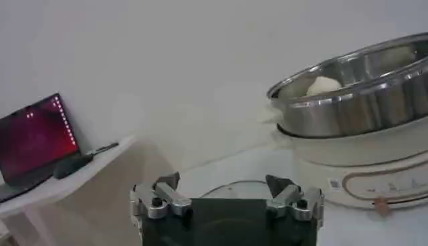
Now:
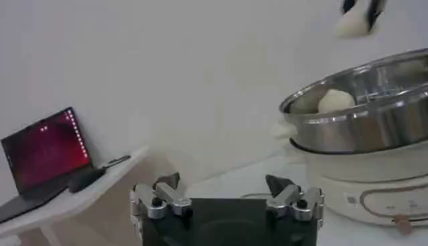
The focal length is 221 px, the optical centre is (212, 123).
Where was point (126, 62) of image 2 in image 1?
[115, 47]
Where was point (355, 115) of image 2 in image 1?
[340, 98]
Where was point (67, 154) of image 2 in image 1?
[54, 141]
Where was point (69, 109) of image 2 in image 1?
[56, 96]
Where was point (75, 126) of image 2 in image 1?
[62, 113]
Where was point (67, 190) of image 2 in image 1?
[54, 176]
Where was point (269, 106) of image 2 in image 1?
[260, 94]
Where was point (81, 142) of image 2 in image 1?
[68, 129]
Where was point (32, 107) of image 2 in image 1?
[16, 92]
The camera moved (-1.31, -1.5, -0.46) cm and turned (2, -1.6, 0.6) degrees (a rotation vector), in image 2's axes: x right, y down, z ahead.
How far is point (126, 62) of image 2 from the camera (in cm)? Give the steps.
In image 1: (115, 47)
Lens distortion: small
With the camera's turn undone = (115, 47) rotated by (-2, 1.6, -0.6) degrees = (123, 57)
Disparity in y = 57 - 62 = -5 px, too small to triangulate
Estimated depth: about 77.1 cm
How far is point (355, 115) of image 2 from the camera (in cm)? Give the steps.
In image 1: (340, 98)
Lens distortion: small
With the camera's turn undone = (340, 98) rotated by (-2, 1.6, -0.6) degrees = (348, 104)
Disparity in y = 104 - 115 = -11 px
Pixels from centre = 104 - 123 = -19 px
Depth = (focal length * move down - pixels from centre * move ahead) / disparity = (221 * (-1.5) - (-19) * (-0.46)) / (-11) = (-331.5 - 8.74) / (-11) = -340.24 / (-11) = 30.9 cm
